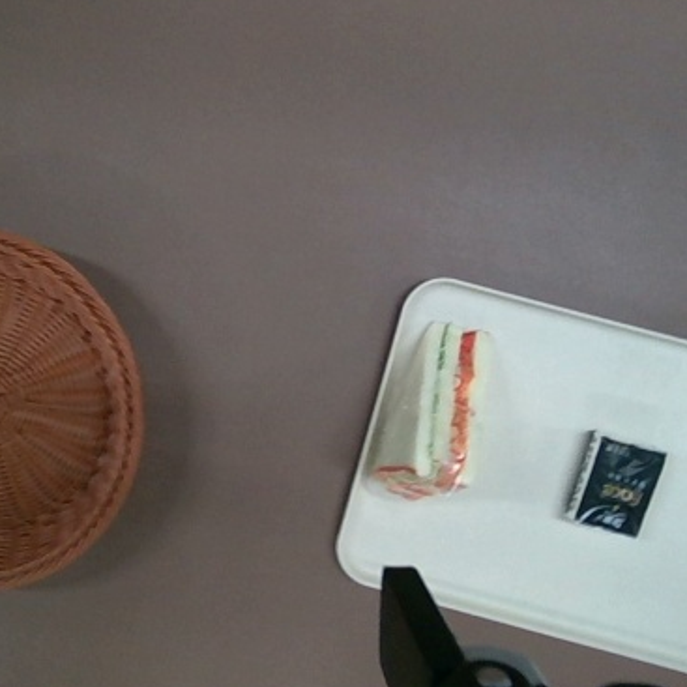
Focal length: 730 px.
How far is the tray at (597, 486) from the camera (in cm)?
61.2
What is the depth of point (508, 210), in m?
0.59
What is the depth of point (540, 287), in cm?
59.1
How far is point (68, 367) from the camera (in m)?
0.61
